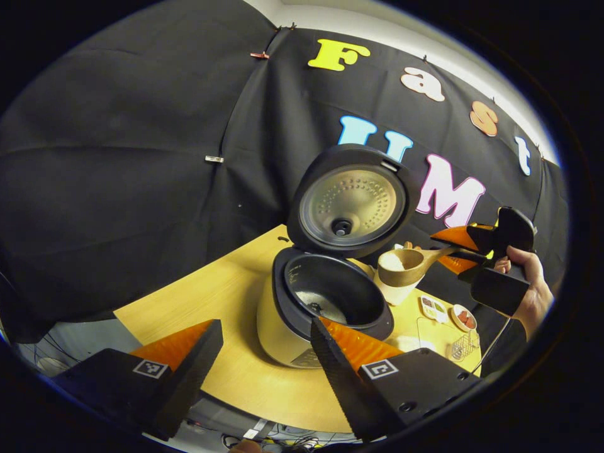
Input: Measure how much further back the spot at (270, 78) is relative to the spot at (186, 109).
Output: 21cm
